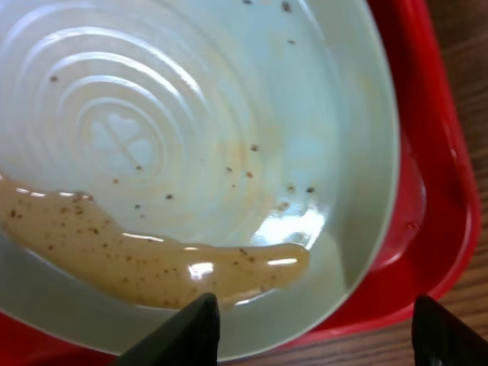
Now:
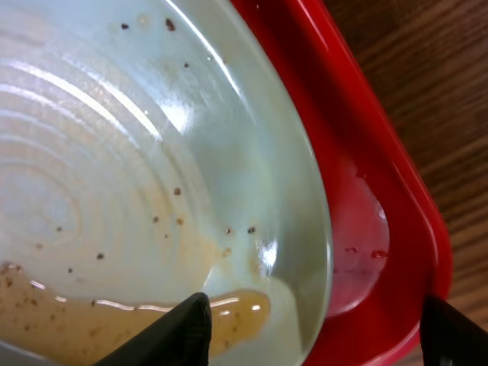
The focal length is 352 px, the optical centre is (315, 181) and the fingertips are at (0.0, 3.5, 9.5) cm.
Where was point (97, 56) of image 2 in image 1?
[216, 23]
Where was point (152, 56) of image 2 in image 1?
[264, 30]
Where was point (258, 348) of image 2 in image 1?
[293, 295]
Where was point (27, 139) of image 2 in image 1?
[134, 84]
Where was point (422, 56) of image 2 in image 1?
[482, 64]
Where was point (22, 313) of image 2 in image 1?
[79, 239]
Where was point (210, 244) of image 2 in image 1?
[271, 198]
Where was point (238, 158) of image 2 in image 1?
[315, 126]
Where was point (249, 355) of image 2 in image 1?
[284, 301]
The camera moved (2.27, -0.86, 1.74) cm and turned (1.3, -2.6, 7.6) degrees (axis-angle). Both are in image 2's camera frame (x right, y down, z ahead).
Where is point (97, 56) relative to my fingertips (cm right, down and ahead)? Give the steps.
In image 1: (216, 23)
Lens distortion: small
Without the rotation = (216, 23) rotated by (-1.3, 2.6, -7.6) degrees = (215, 47)
Disparity in x = 215 - 97 = 118 px
Pixels from centre = 215 - 315 = -100 px
Depth = (focal length × move right - pixels from centre × move ahead) / disparity = (352 × 2.27 - (-100) × 1.74) / 118 = (799.04 - (-174)) / 118 = 973.04 / 118 = 8.2 cm
Right of the camera = (x - centre x) × depth / focal length = (97 - 315) × 8.2 / 352 = -5.1 cm
Down from the camera = (y - centre y) × depth / focal length = (56 - 181) × 8.2 / 352 = -2.9 cm
From the fingertips = (right, down, depth) - fingertips = (-5.1, -2.9, 8.2) - (0.0, 3.5, 9.5) = (-5.1, -6.4, -1.3) cm
Would the fingertips close on that exact spot? no
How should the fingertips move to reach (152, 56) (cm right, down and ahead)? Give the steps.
In image 1: (264, 30)
Lens distortion: small
Without the rotation = (264, 30) rotated by (-1.3, 2.6, -7.6) degrees = (262, 47)
Disparity in x = 262 - 152 = 110 px
Pixels from centre = 262 - 315 = -53 px
Depth = (focal length × move right - pixels from centre × move ahead) / disparity = (352 × 2.27 - (-53) × 1.74) / 110 = (799.04 - (-92.22)) / 110 = 891.26 / 110 = 8.1 cm
Right of the camera = (x - centre x) × depth / focal length = (152 - 315) × 8.1 / 352 = -3.8 cm
Down from the camera = (y - centre y) × depth / focal length = (56 - 181) × 8.1 / 352 = -2.9 cm
From the fingertips = (right, down, depth) - fingertips = (-3.8, -2.9, 8.1) - (0.0, 3.5, 9.5) = (-3.8, -6.4, -1.4) cm
Would the fingertips close on that exact spot? no
